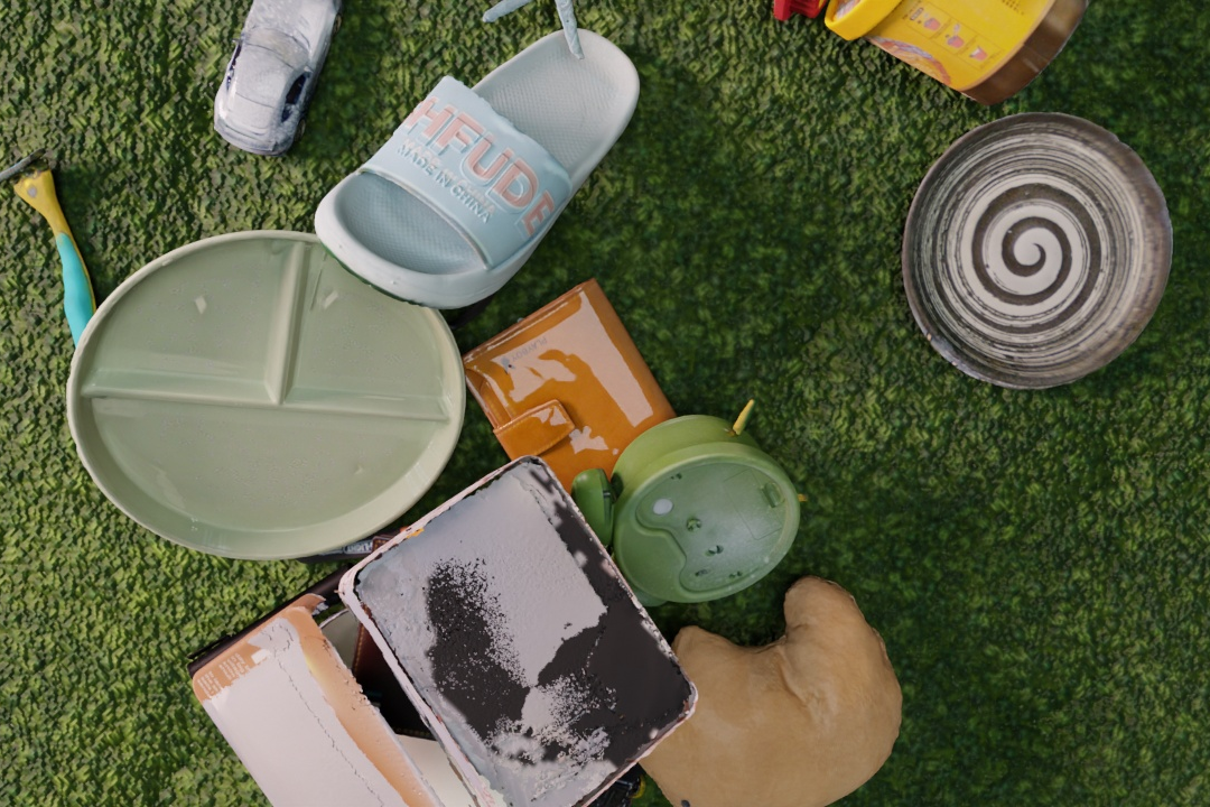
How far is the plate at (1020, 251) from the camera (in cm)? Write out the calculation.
Edge pixels: (1036, 113), (1036, 388)
Actual size: about 18.1 cm
Size in pixels = 388 - 113 = 275 px
Focal length: about 1030 px
Distance = focal length * actual size / size in pixels = 1030 * 18.1 / 275 = 67.8 cm
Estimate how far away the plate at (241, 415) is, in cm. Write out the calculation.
Edge pixels: (68, 395), (464, 395)
Actual size: about 24.2 cm
Size in pixels = 464 - 68 = 396 px
Distance = focal length * actual size / size in pixels = 1030 * 24.2 / 396 = 62.9 cm
